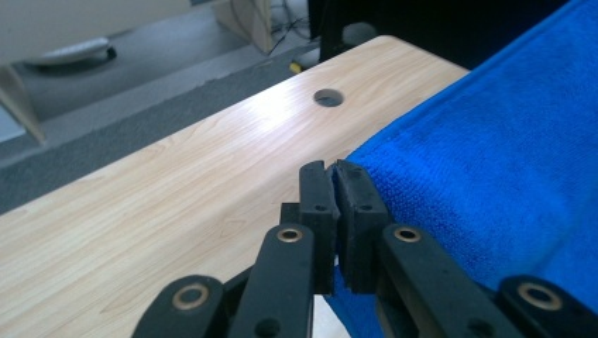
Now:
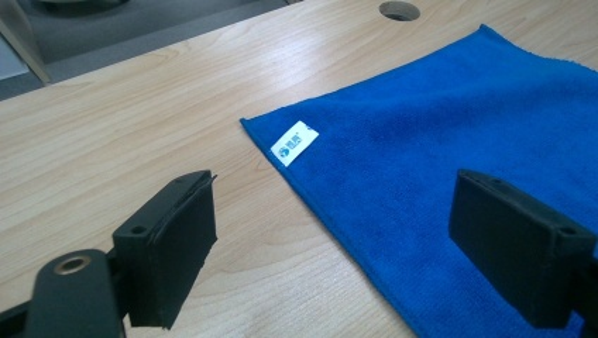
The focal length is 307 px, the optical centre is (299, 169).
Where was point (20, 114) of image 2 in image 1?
[56, 206]
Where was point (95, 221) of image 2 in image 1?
[116, 281]
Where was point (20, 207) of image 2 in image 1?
[65, 275]
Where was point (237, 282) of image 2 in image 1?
hidden
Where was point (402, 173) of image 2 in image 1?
hidden
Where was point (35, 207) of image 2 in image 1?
[75, 274]
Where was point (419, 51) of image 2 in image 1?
[339, 133]
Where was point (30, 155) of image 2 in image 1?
[67, 237]
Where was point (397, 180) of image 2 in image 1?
hidden
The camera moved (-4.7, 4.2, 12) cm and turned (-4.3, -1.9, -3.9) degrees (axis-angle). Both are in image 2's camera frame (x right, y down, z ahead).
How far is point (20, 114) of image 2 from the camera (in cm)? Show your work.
In image 1: (56, 206)
Lens distortion: small
With the camera's turn undone = (56, 206) rotated by (4.3, 1.9, 3.9) degrees = (72, 166)
Shift in x = 72 - 20 = 52 px
Pixels from centre = 72 - 299 = -227 px
Depth = (focal length * move right - pixels from centre * move ahead) / shift = (307 * (-4.7) - (-227) * 12) / 52 = (-1442.9 - (-2724)) / 52 = 1281.1 / 52 = 24.6 cm
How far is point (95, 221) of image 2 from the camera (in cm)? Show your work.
In image 1: (116, 281)
Lens distortion: small
With the camera's turn undone = (116, 281) rotated by (4.3, 1.9, 3.9) degrees = (127, 242)
Shift in x = 127 - 95 = 32 px
Pixels from centre = 127 - 299 = -172 px
Depth = (focal length * move right - pixels from centre * move ahead) / shift = (307 * (-4.7) - (-172) * 12) / 32 = (-1442.9 - (-2064)) / 32 = 621.1 / 32 = 19.4 cm
